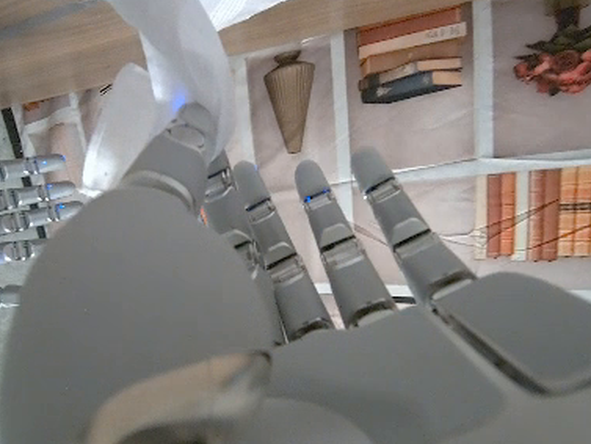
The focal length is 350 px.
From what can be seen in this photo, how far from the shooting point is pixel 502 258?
49.8 centimetres

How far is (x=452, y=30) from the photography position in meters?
0.479

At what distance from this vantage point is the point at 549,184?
1.557 feet

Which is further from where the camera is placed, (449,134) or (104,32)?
(449,134)

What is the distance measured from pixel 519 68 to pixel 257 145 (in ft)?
1.111

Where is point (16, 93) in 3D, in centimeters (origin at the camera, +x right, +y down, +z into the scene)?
(-50.8, -21.6, 57.4)

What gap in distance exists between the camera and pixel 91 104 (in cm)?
64.7

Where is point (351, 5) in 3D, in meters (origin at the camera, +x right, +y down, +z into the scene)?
(0.060, -0.227, 0.430)

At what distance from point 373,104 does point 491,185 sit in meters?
0.177

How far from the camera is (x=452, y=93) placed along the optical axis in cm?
48.7

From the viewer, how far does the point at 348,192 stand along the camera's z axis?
1.762ft

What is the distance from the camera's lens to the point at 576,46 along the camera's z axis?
0.454m

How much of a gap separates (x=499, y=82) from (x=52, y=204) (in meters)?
0.519

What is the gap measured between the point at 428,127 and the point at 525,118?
4.02 inches

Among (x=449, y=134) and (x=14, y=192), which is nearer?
(x=14, y=192)

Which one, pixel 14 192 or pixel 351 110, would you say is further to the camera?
pixel 351 110

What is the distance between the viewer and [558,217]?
18.75 inches

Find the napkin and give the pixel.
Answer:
[177,46]
